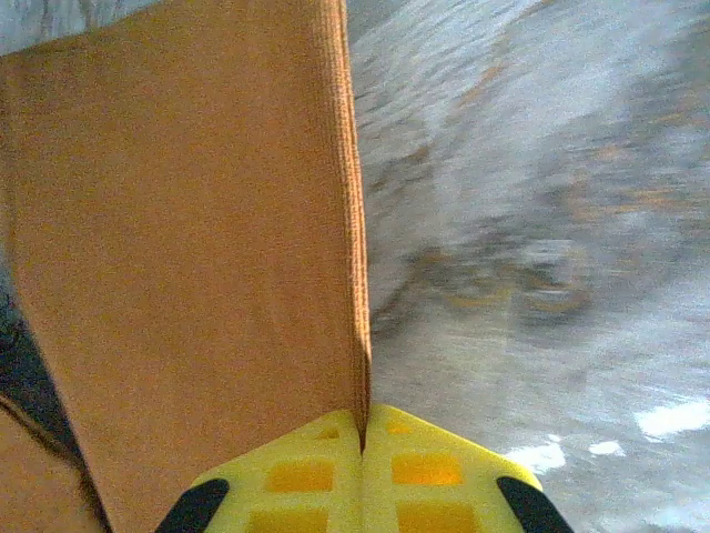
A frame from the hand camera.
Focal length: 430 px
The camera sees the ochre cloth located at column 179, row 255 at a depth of fifteen centimetres.
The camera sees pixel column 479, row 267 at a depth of twelve centimetres.
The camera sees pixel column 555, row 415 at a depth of twelve centimetres.
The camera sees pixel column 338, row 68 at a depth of twelve centimetres.
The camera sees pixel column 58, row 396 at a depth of eighteen centimetres.
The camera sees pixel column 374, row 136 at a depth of thirteen centimetres.
